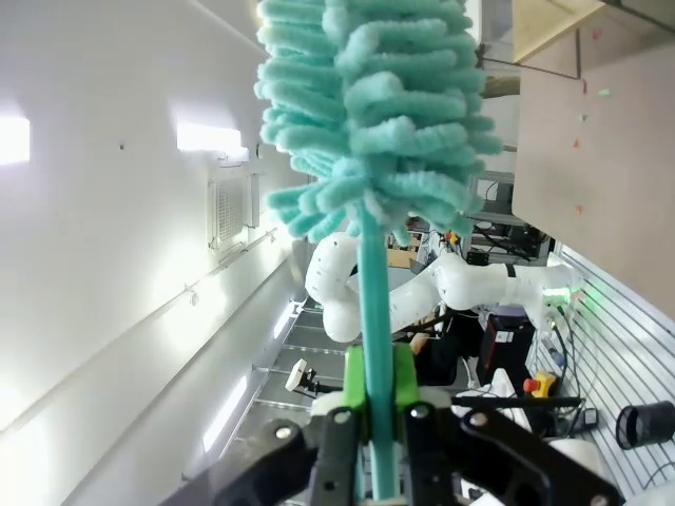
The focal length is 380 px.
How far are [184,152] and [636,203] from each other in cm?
251.4

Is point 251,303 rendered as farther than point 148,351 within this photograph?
Yes

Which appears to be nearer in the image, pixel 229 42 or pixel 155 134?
pixel 155 134

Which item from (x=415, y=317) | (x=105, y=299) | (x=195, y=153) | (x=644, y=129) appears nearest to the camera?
(x=644, y=129)

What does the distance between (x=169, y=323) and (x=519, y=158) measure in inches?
85.86

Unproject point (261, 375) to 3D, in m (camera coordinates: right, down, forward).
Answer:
(-0.742, 1.240, 4.044)

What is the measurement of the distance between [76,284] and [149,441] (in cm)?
113.9

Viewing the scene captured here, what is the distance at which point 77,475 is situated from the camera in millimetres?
1369

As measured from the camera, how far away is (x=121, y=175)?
5.916 feet

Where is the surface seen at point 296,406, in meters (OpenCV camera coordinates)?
(-0.319, 1.444, 3.669)

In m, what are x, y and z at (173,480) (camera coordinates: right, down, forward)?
(-1.088, 1.525, 2.239)

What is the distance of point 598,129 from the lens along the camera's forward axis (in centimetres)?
57.2

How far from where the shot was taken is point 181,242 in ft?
8.094

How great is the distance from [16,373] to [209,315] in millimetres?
1762

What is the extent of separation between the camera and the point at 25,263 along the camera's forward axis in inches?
47.99

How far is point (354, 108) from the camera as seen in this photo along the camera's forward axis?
10.6 centimetres

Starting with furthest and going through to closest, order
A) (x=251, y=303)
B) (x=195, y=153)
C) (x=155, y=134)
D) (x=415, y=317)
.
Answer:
(x=251, y=303) → (x=195, y=153) → (x=155, y=134) → (x=415, y=317)

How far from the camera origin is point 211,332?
293.3 centimetres

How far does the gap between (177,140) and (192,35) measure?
31.48 inches

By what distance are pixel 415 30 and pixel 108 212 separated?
6.556 feet

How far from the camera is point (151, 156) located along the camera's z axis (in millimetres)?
2043

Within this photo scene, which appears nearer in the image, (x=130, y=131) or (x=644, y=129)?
(x=644, y=129)

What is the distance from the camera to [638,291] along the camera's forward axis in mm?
448
